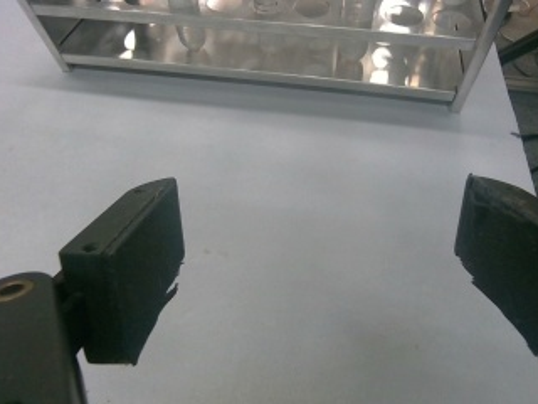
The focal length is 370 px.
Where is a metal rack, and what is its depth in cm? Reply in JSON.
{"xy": [409, 54], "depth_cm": 19.9}
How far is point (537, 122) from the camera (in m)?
1.176
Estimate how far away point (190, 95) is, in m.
0.214
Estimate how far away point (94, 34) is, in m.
0.216
